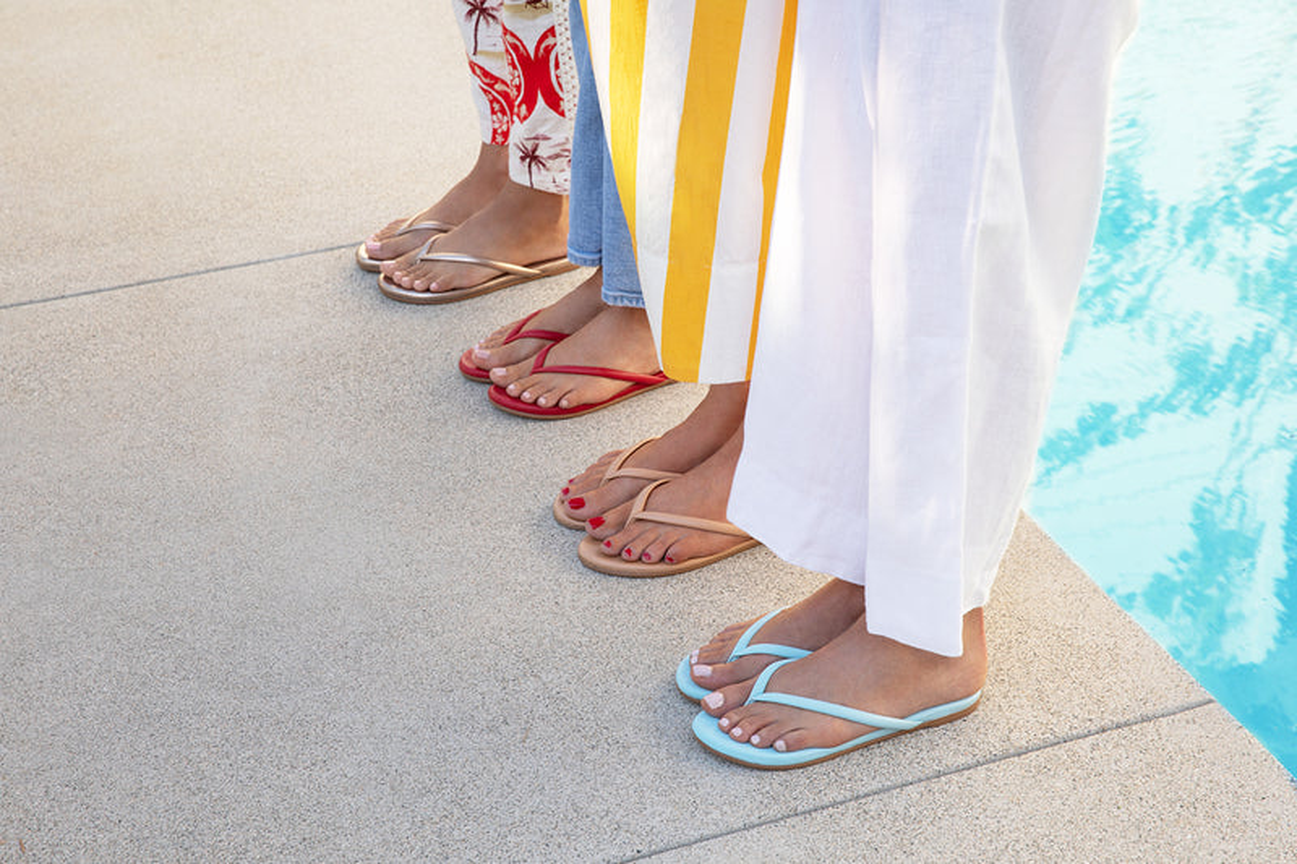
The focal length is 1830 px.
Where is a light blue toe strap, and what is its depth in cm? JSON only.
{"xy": [853, 712], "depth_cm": 157.1}
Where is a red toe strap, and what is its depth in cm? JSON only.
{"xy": [595, 372], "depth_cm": 200.1}
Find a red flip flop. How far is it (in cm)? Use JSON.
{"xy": [577, 410], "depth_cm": 200.3}
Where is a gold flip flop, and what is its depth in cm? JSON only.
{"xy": [479, 289], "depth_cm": 223.4}
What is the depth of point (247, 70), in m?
2.935
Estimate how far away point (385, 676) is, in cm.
167.5
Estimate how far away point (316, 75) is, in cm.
290.3
